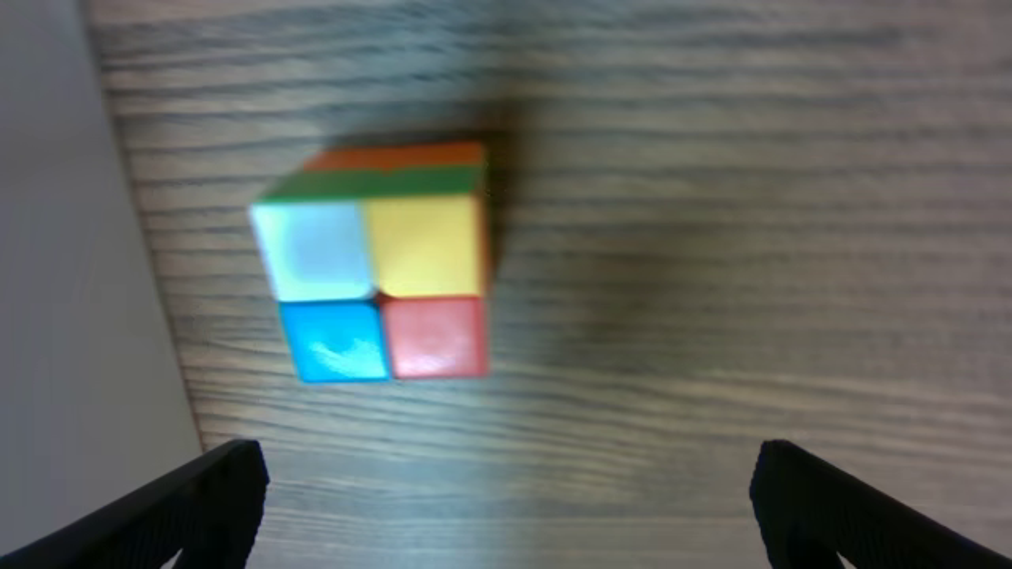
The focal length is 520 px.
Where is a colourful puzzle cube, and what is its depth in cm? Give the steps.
Location: (370, 229)
Endpoints: (267, 268), (488, 258)
Apparent size = √((488 - 267)² + (268 - 258)²) = 221 px
Physical size ≈ 5.0 cm
Distance from the camera = focal length × physical size / apparent size = 520 × 5.0 / 221 = 11.8 cm
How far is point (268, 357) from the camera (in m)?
0.19
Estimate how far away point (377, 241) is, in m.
0.11
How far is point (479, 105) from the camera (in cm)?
14.8
